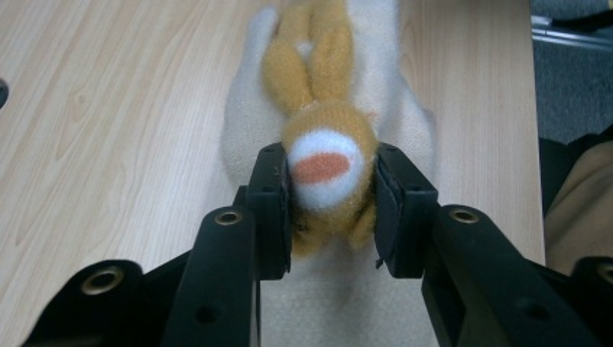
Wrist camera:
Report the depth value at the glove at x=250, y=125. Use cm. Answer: 14.7 cm.
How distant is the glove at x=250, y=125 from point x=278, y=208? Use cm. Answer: 7.5 cm.
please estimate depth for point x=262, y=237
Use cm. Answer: 8.4 cm.
